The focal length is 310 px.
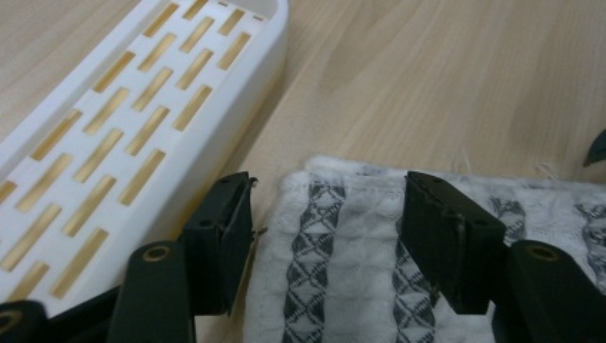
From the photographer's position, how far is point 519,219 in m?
0.116

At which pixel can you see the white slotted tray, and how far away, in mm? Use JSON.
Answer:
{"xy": [135, 122], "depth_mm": 116}

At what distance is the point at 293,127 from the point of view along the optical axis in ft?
0.436

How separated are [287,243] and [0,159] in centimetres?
10.0

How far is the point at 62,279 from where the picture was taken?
3.71 inches

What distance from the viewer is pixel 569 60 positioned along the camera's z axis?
156 millimetres

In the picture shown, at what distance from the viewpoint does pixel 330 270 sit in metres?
0.106

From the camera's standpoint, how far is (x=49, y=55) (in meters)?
0.138

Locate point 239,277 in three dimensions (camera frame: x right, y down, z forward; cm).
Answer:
(-1.6, 2.7, 7.9)

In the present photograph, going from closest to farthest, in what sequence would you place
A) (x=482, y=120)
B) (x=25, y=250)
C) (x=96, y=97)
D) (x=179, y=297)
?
(x=179, y=297) → (x=25, y=250) → (x=96, y=97) → (x=482, y=120)

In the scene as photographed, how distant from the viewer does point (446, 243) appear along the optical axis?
72mm

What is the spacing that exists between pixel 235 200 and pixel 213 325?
0.047 meters

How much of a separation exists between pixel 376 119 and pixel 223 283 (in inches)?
3.85

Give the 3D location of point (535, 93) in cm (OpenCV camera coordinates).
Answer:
(11.1, -3.7, 14.7)

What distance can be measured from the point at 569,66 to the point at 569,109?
0.088ft

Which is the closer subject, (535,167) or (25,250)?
(25,250)

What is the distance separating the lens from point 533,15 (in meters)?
0.167

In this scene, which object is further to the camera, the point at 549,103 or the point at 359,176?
the point at 549,103
